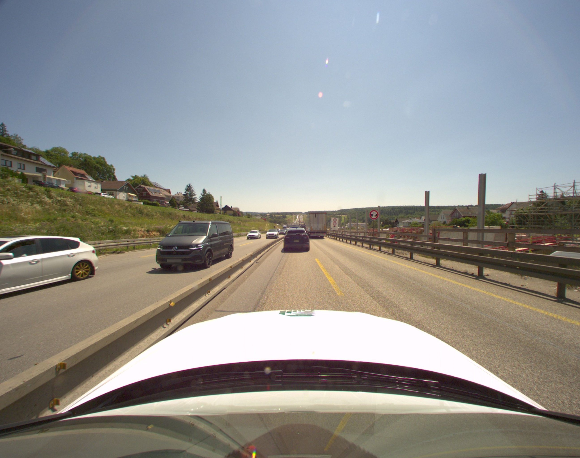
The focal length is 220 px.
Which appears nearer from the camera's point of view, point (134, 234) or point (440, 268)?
point (440, 268)

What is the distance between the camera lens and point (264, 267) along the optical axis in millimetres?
8762

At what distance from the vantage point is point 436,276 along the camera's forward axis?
22.1 feet

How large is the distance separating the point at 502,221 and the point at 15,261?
107256 mm

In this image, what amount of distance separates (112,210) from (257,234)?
100.0 ft

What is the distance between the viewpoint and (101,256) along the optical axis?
7478 millimetres

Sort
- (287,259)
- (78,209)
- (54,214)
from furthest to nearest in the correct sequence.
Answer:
(78,209) > (54,214) > (287,259)

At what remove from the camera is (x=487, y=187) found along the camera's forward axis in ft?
38.8

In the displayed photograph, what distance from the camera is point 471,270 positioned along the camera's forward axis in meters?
7.40

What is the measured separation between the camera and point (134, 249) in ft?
57.1

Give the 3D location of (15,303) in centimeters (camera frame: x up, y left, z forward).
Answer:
(-162, 601, 468)

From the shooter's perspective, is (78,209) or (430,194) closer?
(430,194)

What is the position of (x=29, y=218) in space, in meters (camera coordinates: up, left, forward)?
(0.97, 27.75, 22.75)

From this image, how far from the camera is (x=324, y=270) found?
799cm

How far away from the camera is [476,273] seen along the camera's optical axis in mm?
6888

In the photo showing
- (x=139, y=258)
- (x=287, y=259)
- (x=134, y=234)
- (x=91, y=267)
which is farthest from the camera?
(x=134, y=234)

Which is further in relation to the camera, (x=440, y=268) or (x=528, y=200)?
(x=528, y=200)

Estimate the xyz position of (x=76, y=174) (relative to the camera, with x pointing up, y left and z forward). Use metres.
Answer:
(14.88, 62.35, 62.11)

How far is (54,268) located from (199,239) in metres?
4.12

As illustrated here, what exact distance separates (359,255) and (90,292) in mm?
10815

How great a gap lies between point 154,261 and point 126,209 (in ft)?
157

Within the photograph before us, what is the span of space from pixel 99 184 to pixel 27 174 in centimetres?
1861

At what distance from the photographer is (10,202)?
23951 mm
